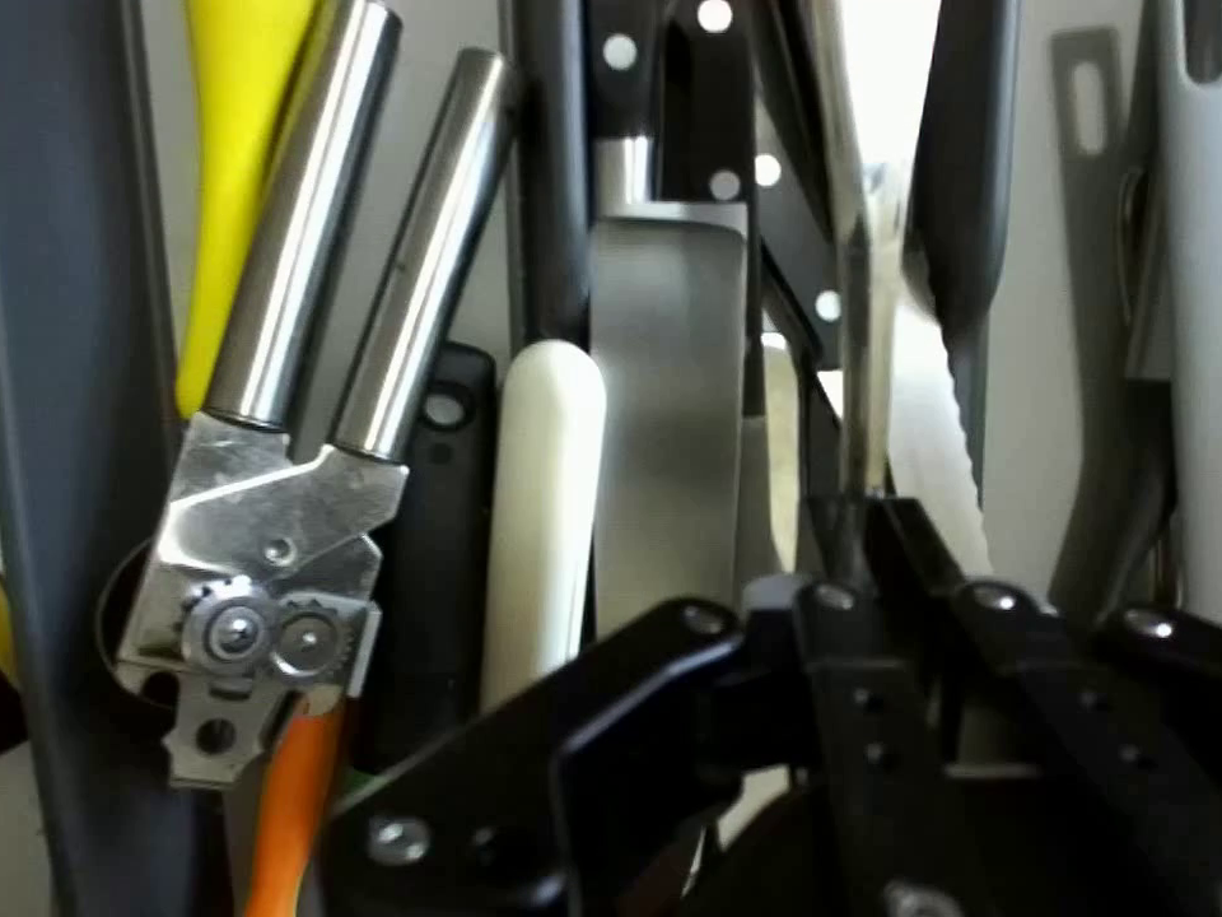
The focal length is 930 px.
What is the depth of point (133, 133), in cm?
22.4
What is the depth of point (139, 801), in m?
0.23
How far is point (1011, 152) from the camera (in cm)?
23.4
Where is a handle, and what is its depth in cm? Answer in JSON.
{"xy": [461, 170], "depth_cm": 21.9}
